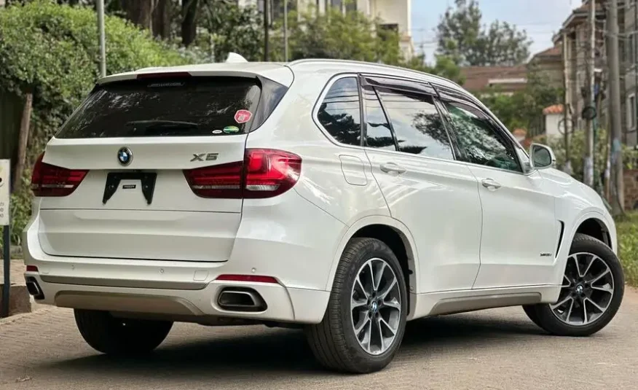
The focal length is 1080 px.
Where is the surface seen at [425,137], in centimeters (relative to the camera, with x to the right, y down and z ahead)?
(71, -38, 718)

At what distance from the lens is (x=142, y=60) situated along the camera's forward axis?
17.4 metres

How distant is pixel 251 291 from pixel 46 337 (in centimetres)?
331

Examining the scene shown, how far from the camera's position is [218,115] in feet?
19.9

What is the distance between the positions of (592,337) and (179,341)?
10.6 feet

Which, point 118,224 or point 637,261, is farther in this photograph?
point 637,261

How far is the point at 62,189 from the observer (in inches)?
249

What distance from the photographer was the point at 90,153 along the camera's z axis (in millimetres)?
6227

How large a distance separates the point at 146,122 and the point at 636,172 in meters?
37.5

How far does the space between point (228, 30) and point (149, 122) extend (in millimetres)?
31007

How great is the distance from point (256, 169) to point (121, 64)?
11.4m

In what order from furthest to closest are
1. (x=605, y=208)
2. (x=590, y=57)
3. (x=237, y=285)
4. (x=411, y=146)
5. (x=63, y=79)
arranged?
1. (x=590, y=57)
2. (x=63, y=79)
3. (x=605, y=208)
4. (x=411, y=146)
5. (x=237, y=285)

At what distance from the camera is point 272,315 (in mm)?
5777

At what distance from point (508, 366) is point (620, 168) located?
1030 inches

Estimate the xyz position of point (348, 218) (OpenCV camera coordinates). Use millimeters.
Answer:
(169, 133, 6168)

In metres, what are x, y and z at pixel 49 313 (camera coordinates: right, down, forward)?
(-2.51, 1.10, 10.02)

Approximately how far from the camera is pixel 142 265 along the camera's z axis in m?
5.93

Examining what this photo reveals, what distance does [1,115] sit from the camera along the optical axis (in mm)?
15250

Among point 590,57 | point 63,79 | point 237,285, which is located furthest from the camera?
point 590,57

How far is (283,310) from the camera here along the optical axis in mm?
5797

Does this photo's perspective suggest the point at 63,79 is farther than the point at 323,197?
Yes

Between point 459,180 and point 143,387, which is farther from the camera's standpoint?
point 459,180

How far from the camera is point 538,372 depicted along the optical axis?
665 cm
